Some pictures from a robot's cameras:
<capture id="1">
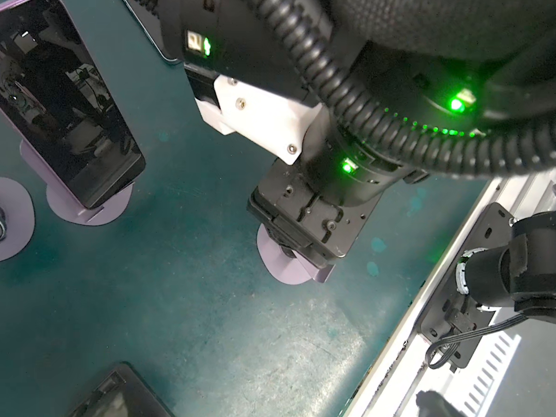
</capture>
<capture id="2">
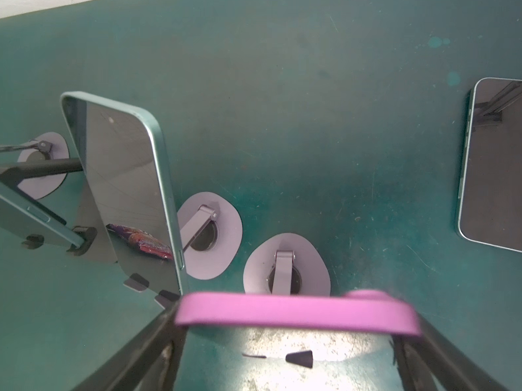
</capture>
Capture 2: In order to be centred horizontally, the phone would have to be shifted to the left.
